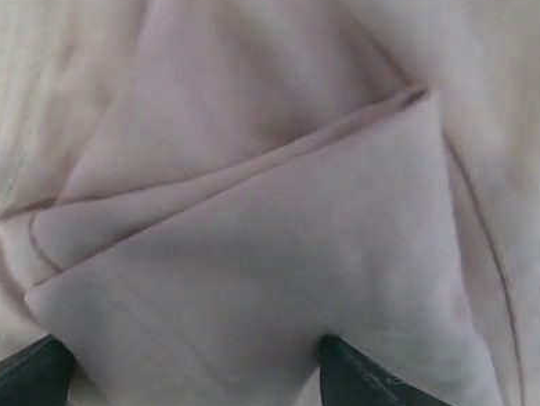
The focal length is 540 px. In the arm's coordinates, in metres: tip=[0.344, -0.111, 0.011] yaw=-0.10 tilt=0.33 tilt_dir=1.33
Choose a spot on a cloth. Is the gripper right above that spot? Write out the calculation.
Cloth: at (176, 160)
Spot straight below the gripper: (193, 346)
Gap right in the picture ≈ -0.003 m
Gap up in the picture ≈ 0.054 m
Picture right, in the arm's axes = (cos(yaw), sin(yaw)) = (cos(-0.10), sin(-0.10)) = (0.995, -0.100)
Picture up, in the arm's axes = (-sin(yaw), cos(yaw)) = (0.100, 0.995)
Move = gap right × picture right + gap up × picture up = -0.003 × (0.995, -0.100) + 0.054 × (0.100, 0.995) = (0.002, 0.054) m
Goal = tip + move = (0.344, -0.111) + (0.002, 0.054) = (0.346, -0.057) m
Length of the move = √(0.002² + 0.054²) = 0.054 m
Lined up (within 0.02 m)? 0.054 ≥ 0.02, so no
